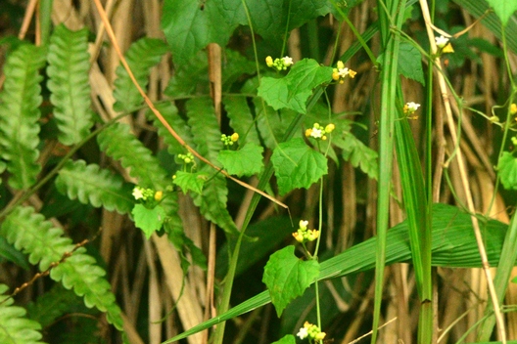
how about pixel 253,335, is it farther than 2000 millimetres from the camera
(a) No
(b) Yes
(a)
The fern leaflet near 70,83 is how far from pixel 304,170?
(a) 434 millimetres
(b) 239 millimetres
(b)
Estimate depth: the fern leaflet near 70,83.
(a) 273 millimetres
(b) 490 millimetres
(c) 879 millimetres
(c)
How far is it from pixel 253,335 over to pixel 246,15?
(a) 582 millimetres
(b) 2173 millimetres
(c) 1124 millimetres
(d) 301 millimetres
(d)
